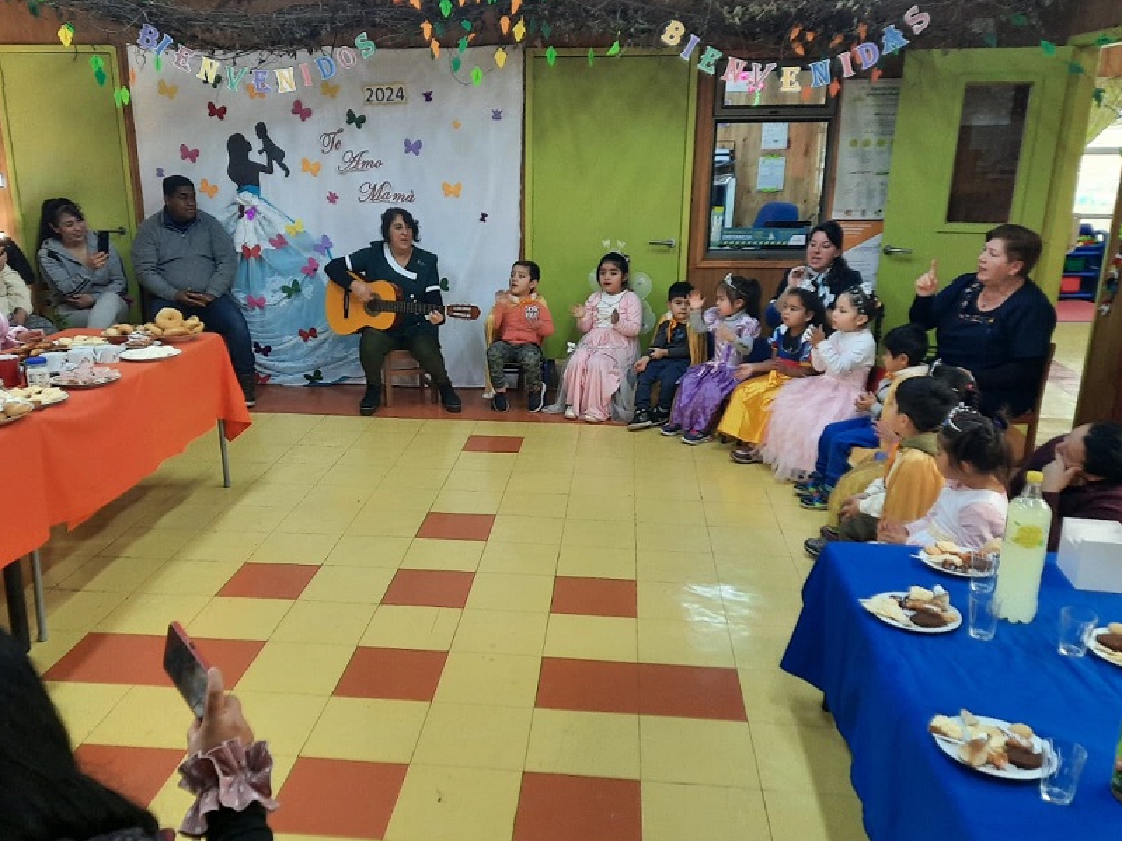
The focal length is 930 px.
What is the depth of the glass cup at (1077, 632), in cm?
195.8
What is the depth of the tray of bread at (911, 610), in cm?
211.5
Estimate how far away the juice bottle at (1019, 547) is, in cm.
205.3
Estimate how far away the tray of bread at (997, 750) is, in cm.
161.9
